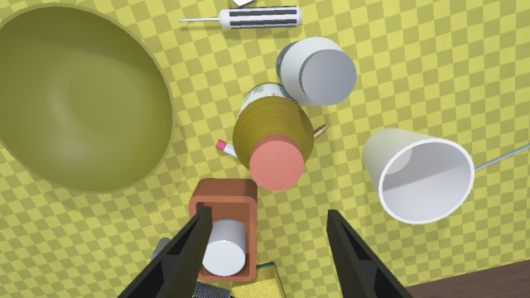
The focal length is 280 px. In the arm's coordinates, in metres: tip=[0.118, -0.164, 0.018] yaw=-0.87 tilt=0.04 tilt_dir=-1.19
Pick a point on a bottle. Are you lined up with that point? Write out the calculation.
Bottle: at (273, 150)
Where the gripper would land: (266, 154)
Error right in the picture ≈ 0.005 m
Error up in the picture ≈ 0.003 m
Picture right, in the arm's axes = (cos(yaw), sin(yaw)) = (cos(-0.87), sin(-0.87)) = (0.645, -0.764)
Picture up, in the arm's axes = (-sin(yaw), cos(yaw)) = (0.764, 0.645)
Move = error right × picture right + error up × picture up = 0.005 × (0.645, -0.764) + 0.003 × (0.764, 0.645) = (0.006, -0.002) m
Goal = tip + move = (0.118, -0.164) + (0.006, -0.002) = (0.124, -0.166) m
Length of the move = √(0.006² + (-0.002)²) = 0.006 m
Lined up (within 0.02 m)? 0.006 < 0.02, so yes
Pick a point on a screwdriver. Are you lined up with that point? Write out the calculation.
Screwdriver: at (255, 17)
Where the gripper would land: (266, 154)
Error right in the picture ≈ -0.008 m
Error up in the picture ≈ 0.082 m
Picture right, in the arm's axes = (cos(yaw), sin(yaw)) = (cos(-0.87), sin(-0.87)) = (0.645, -0.764)
Picture up, in the arm's axes = (-sin(yaw), cos(yaw)) = (0.764, 0.645)
Move = error right × picture right + error up × picture up = -0.008 × (0.645, -0.764) + 0.082 × (0.764, 0.645) = (0.057, 0.059) m
Goal = tip + move = (0.118, -0.164) + (0.057, 0.059) = (0.175, -0.105) m
Length of the move = √(0.057² + 0.059²) = 0.082 m
Lined up (within 0.02 m)? 0.082 ≥ 0.02, so no
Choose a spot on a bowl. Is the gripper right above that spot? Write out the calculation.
Bowl: at (82, 99)
Where the gripper would land: (266, 154)
Error right in the picture ≈ -0.190 m
Error up in the picture ≈ 0.002 m
Picture right, in the arm's axes = (cos(yaw), sin(yaw)) = (cos(-0.87), sin(-0.87)) = (0.645, -0.764)
Picture up, in the arm's axes = (-sin(yaw), cos(yaw)) = (0.764, 0.645)
Move = error right × picture right + error up × picture up = -0.190 × (0.645, -0.764) + 0.002 × (0.764, 0.645) = (-0.121, 0.146) m
Goal = tip + move = (0.118, -0.164) + (-0.121, 0.146) = (-0.003, -0.018) m
Length of the move = √((-0.121)² + 0.146²) = 0.190 m
Lined up (within 0.02 m)? 0.190 ≥ 0.02, so no
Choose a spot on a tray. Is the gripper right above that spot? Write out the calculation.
Tray: at (231, 211)
Where the gripper would land: (266, 154)
Error right in the picture ≈ -0.038 m
Error up in the picture ≈ -0.132 m
Picture right, in the arm's axes = (cos(yaw), sin(yaw)) = (cos(-0.87), sin(-0.87)) = (0.645, -0.764)
Picture up, in the arm's axes = (-sin(yaw), cos(yaw)) = (0.764, 0.645)
Move = error right × picture right + error up × picture up = -0.038 × (0.645, -0.764) + (-0.132) × (0.764, 0.645) = (-0.125, -0.056) m
Goal = tip + move = (0.118, -0.164) + (-0.125, -0.056) = (-0.007, -0.220) m
Length of the move = √((-0.125)² + (-0.056)²) = 0.137 m
Lined up (within 0.02 m)? 0.137 ≥ 0.02, so no
